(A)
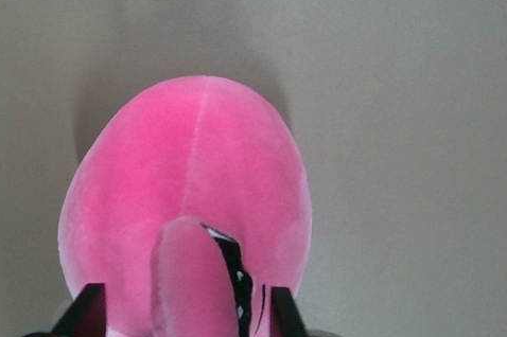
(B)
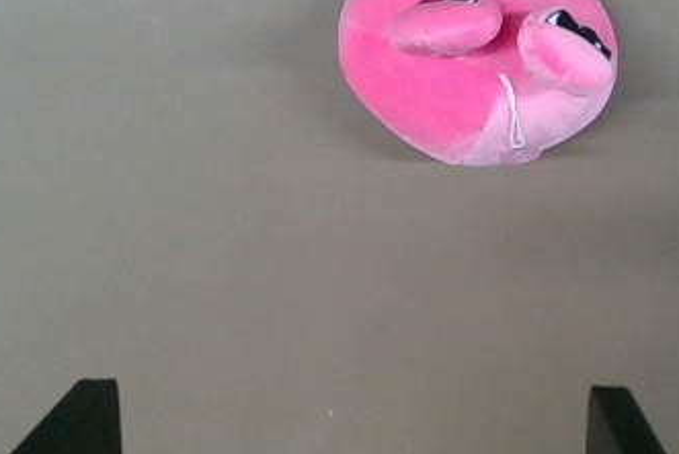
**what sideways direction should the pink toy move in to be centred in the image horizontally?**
left

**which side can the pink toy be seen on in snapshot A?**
left

